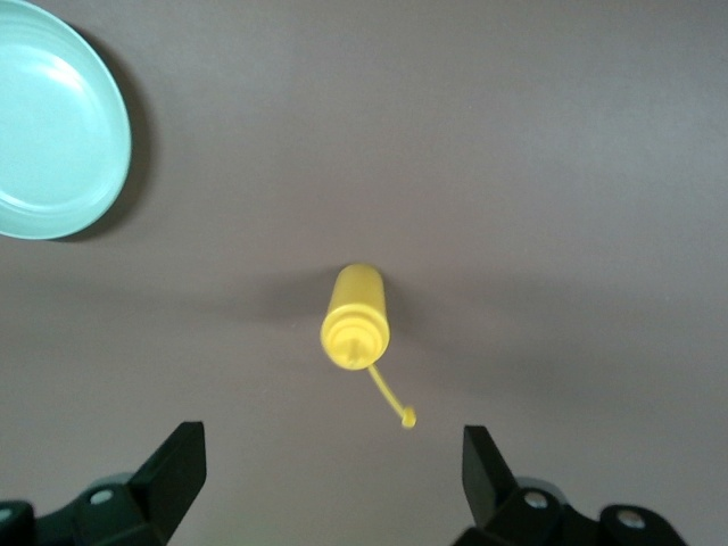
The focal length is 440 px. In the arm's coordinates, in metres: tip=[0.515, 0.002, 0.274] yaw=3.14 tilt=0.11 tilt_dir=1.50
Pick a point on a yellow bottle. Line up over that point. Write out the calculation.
Yellow bottle: pixel (356, 313)
Going straight down, the gripper lands at: (350, 317)
Offset right in the image: about 0.004 m
Offset up in the image: about 0.002 m
Image right, in the arm's axes = (cos(yaw), sin(yaw)) = (cos(3.14), sin(3.14)) = (-1.000, 0.002)
Image up, in the arm's axes = (-sin(yaw), cos(yaw)) = (-0.002, -1.000)
Move = offset right * image right + offset up * image up = 0.004 * (-1.000, 0.002) + 0.002 * (-0.002, -1.000) = (-0.004, -0.002) m
Goal = tip + move = (0.515, 0.002) + (-0.004, -0.002) = (0.511, 0.000) m
Distance to move = sqrt((-0.004)^2 + (-0.002)^2) = 0.004 m
Lined up before moving (within 0.02 m)? 0.004 < 0.02, so yes
